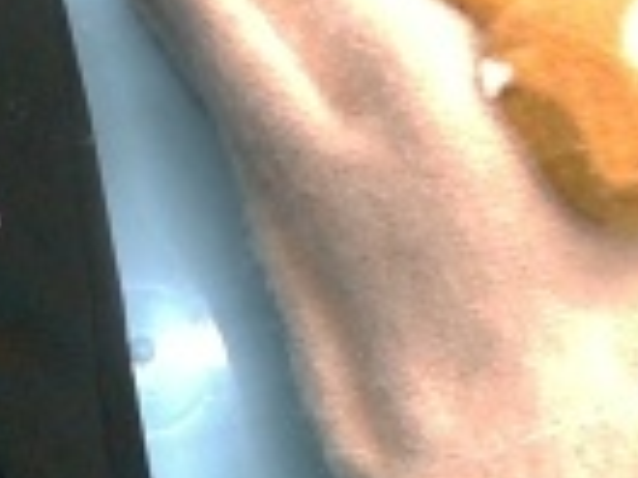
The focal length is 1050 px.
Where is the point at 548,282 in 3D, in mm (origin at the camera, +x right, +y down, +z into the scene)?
(29, 6, 148)

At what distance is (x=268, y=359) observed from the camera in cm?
18.2

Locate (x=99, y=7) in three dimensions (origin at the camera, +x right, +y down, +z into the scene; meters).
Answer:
(-0.042, -0.044, 0.195)

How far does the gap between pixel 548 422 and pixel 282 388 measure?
4.9 centimetres

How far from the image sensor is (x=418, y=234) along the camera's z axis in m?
0.151

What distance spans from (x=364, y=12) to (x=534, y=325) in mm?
51

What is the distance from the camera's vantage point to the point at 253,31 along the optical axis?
6.31 inches

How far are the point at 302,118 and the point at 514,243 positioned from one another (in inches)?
1.37

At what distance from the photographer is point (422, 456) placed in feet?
0.488

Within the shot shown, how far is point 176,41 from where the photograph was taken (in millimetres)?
176

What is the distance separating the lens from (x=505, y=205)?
0.149 meters

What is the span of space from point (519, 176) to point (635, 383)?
0.103 ft

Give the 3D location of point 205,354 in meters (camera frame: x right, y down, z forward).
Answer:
(-0.020, 0.020, 0.179)

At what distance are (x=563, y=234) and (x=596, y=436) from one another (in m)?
0.027

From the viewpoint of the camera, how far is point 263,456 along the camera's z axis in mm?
176

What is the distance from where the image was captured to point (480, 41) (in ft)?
0.515

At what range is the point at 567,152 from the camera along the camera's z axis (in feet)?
0.478
